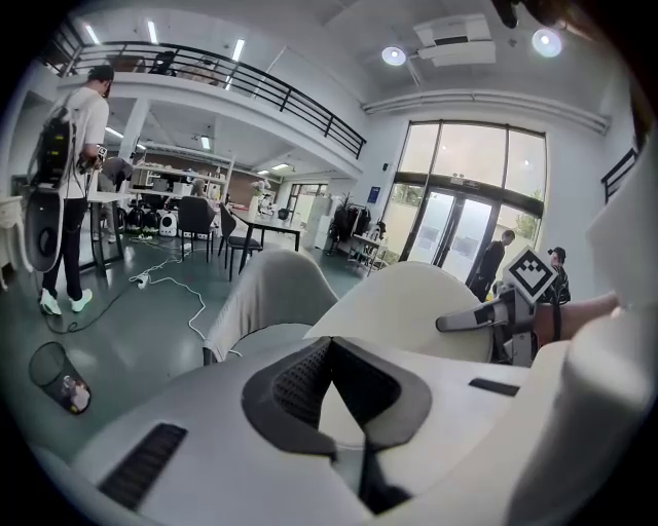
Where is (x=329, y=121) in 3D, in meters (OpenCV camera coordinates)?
(0.009, -3.533, 3.063)

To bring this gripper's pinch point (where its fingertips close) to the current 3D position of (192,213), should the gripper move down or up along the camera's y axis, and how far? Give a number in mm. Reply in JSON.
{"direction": "up", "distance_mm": 603}

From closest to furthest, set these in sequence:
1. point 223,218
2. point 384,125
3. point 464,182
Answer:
point 223,218 → point 464,182 → point 384,125

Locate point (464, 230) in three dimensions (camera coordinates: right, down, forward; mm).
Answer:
(2790, -682, 2582)

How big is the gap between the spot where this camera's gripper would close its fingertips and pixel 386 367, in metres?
0.048

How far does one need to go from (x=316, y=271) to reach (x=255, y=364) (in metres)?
0.490

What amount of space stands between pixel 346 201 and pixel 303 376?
162.85 inches

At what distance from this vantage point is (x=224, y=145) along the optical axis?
3265mm

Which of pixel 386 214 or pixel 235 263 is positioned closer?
pixel 235 263

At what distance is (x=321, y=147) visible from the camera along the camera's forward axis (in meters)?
3.142

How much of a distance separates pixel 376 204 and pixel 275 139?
291.7cm

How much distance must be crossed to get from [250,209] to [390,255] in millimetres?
3272

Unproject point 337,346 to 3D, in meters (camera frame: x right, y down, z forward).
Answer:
(0.006, 0.056, 0.096)

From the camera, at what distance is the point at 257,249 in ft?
5.120

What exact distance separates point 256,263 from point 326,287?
0.254 metres

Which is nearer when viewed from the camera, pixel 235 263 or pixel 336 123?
pixel 235 263

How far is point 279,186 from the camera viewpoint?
497.9 cm

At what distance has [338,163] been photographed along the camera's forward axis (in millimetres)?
3582

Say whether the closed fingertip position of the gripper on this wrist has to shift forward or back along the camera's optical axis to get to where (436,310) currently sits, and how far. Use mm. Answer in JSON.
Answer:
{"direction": "forward", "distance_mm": 86}

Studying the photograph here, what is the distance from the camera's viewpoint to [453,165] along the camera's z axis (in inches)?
100.98

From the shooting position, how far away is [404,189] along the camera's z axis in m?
3.424

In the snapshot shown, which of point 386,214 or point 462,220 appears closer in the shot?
point 462,220

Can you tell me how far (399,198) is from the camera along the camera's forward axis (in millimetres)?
3517

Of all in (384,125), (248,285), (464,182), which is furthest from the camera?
(384,125)

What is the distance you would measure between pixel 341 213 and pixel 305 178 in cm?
234.6

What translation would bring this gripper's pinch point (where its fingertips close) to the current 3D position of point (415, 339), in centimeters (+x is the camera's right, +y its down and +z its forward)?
(10.9, 5.0, 7.2)

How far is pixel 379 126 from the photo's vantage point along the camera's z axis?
138.42 inches
